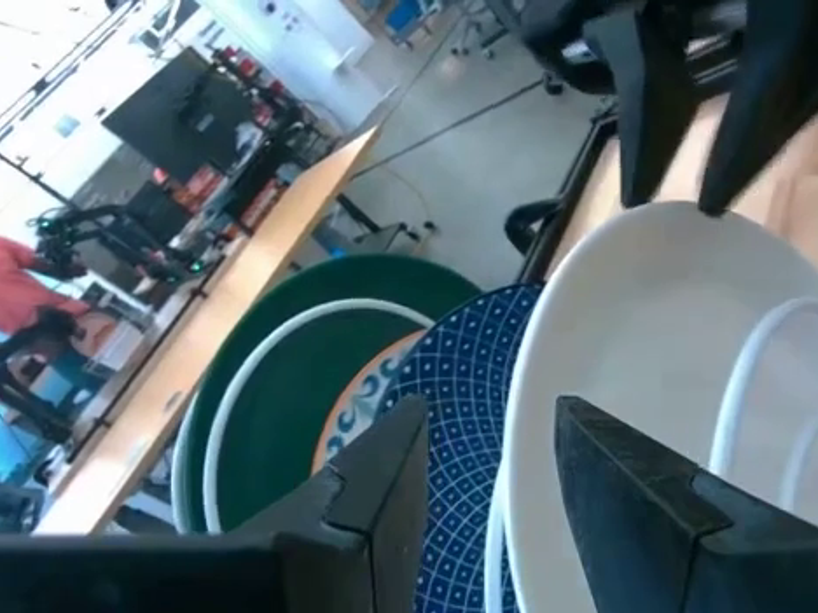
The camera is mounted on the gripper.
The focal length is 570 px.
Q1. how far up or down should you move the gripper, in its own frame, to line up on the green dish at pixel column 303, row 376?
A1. 7.4 cm down

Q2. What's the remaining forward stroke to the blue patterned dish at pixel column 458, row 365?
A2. approximately 13.7 cm

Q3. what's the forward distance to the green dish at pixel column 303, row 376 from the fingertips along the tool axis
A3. approximately 17.1 cm

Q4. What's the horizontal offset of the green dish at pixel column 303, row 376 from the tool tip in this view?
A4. 8.3 cm to the left

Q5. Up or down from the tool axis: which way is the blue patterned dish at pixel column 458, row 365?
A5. down

